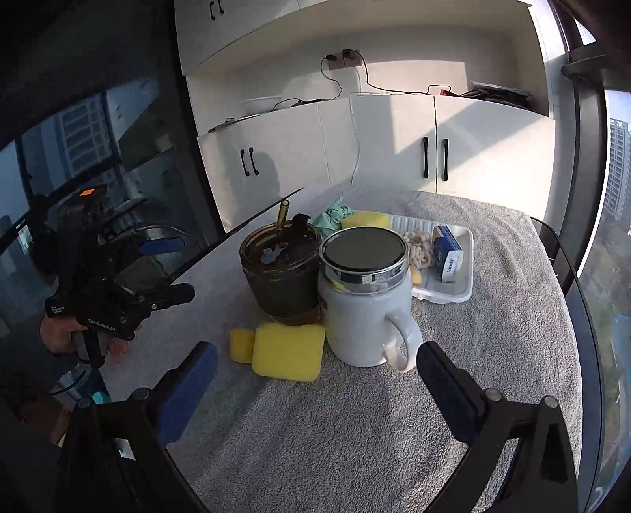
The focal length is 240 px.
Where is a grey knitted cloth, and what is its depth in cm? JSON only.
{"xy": [353, 439], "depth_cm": 17.7}
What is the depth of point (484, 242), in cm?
37.7
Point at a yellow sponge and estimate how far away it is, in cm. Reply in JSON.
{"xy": [286, 351], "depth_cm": 21.7}
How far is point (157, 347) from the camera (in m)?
0.294
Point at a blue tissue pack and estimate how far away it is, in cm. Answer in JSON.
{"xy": [448, 251], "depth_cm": 28.3}
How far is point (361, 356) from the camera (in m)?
0.223
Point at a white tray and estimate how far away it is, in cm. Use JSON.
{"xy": [437, 293], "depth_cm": 26.0}
